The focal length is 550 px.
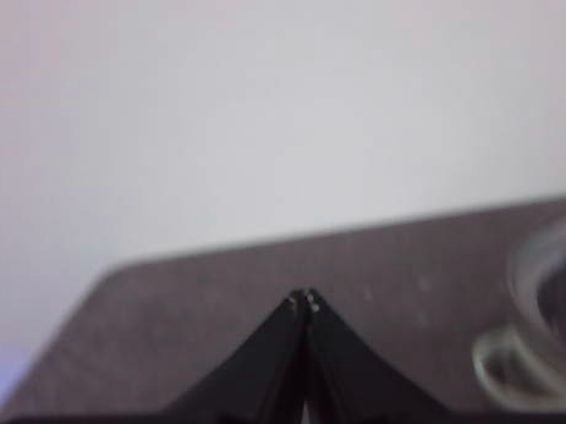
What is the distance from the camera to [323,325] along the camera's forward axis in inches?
4.32

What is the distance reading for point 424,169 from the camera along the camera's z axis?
79.3 centimetres

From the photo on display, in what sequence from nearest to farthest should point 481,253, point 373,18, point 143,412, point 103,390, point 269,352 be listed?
1. point 269,352
2. point 143,412
3. point 103,390
4. point 481,253
5. point 373,18

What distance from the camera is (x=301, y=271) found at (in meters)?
0.716

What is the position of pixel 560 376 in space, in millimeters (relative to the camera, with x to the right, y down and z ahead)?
(139, 83, 278)

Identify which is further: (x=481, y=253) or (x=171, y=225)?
(x=171, y=225)

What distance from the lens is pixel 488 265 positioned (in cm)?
64.4

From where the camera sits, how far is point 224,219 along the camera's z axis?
819 millimetres

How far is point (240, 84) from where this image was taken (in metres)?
0.749

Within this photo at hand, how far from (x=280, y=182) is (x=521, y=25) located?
387mm

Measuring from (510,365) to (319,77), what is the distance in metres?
0.514

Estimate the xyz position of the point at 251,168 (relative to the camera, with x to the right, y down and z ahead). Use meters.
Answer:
(-0.045, -0.063, 0.791)

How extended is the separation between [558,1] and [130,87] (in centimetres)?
57.5

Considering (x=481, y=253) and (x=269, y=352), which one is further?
(x=481, y=253)

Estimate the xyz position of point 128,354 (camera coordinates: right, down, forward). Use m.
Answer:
(-0.166, 0.154, 0.612)

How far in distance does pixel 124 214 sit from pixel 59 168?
108 millimetres

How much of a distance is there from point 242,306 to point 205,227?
195 mm

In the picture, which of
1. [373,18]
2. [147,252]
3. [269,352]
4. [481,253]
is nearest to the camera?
[269,352]

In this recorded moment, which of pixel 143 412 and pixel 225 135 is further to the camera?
pixel 225 135

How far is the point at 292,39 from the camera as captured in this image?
729 mm

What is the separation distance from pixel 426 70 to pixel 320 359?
70.5cm

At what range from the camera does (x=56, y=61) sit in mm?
740

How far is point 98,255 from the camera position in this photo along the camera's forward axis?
32.94 inches
